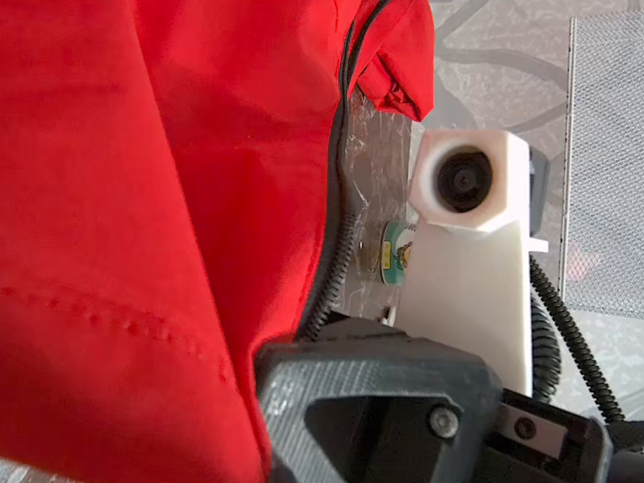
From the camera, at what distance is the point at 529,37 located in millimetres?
758

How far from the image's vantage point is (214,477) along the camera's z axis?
0.083 m

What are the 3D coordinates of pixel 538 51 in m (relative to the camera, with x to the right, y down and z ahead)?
(0.320, -0.269, 0.753)

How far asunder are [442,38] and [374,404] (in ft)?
2.526

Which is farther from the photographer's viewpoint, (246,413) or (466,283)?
(466,283)

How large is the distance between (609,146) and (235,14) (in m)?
0.634

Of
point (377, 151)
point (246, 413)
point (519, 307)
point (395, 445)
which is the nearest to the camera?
point (246, 413)

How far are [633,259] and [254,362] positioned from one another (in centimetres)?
70.3

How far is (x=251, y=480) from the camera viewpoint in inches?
3.30

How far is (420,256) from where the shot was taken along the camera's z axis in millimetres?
184

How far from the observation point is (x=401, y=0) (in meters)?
0.412

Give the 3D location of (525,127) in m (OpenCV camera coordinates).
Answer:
(0.300, -0.162, 0.755)

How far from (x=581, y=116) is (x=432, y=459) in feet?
2.287

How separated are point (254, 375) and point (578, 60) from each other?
70.5cm

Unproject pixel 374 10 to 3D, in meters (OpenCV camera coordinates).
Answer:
(0.040, -0.176, 0.387)

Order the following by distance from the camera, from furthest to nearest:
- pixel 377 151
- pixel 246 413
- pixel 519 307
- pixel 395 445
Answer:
pixel 377 151, pixel 519 307, pixel 395 445, pixel 246 413

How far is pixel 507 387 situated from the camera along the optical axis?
16.9 centimetres

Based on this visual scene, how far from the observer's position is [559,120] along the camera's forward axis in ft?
2.425

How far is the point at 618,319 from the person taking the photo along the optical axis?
70.6cm

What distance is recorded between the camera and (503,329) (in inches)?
6.69

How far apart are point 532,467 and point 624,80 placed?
2.314ft

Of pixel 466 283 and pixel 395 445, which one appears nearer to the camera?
pixel 395 445
